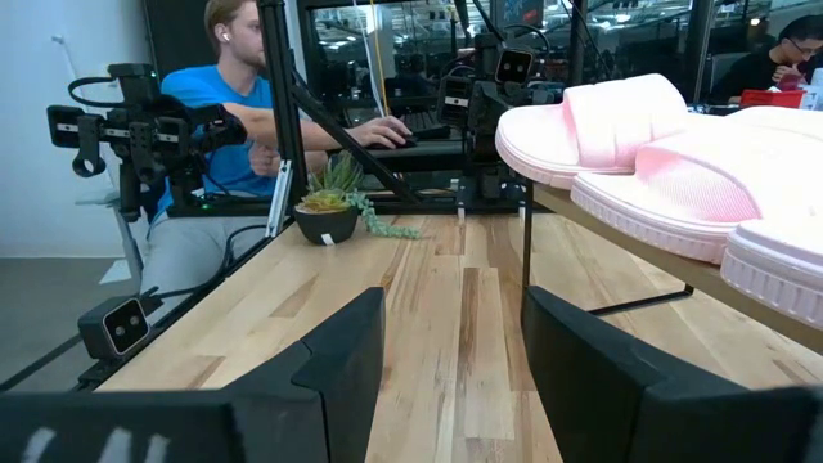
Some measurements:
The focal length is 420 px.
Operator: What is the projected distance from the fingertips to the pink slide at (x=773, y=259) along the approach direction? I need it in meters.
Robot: 0.049 m
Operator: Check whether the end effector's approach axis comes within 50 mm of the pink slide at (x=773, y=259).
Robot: no
